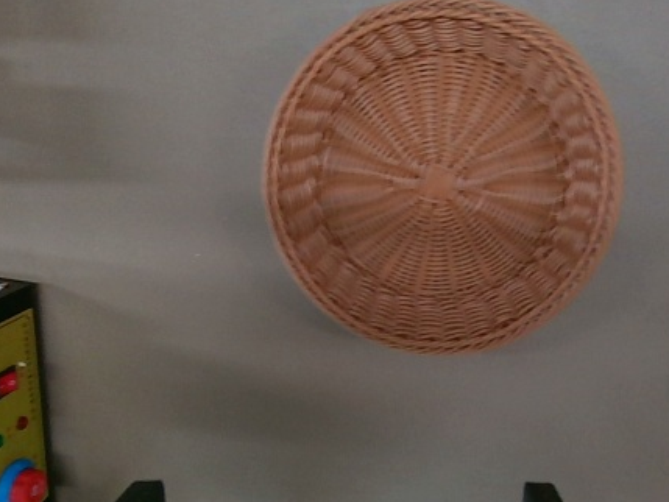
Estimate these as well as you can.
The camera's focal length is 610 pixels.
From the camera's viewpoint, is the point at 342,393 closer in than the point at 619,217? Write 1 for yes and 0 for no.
0
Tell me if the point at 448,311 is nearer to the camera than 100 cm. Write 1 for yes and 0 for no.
1
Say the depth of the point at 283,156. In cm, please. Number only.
52.3
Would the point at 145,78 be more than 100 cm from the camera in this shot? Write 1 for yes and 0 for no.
0
